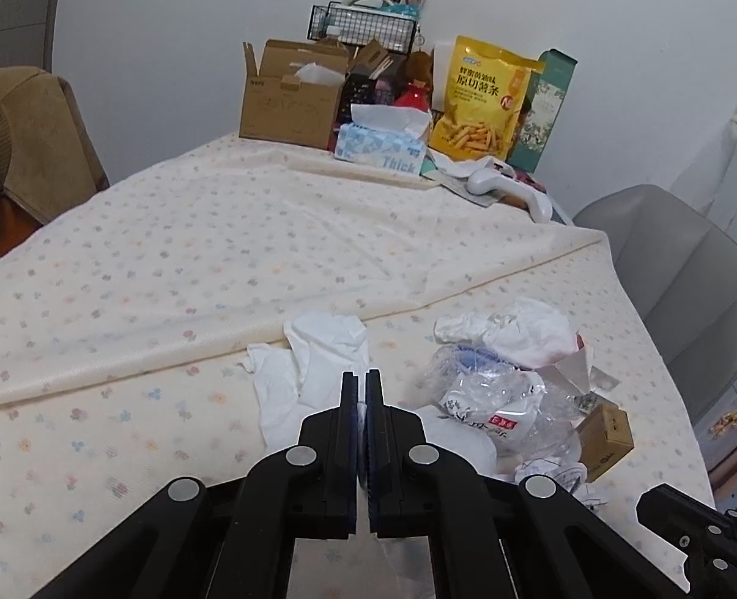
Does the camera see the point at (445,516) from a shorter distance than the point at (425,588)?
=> yes
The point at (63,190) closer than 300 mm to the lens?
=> no
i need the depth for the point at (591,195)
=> approximately 993 mm
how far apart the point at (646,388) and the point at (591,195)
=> approximately 908 mm
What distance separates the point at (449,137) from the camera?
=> approximately 783 mm
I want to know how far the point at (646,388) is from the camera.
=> approximately 298 mm
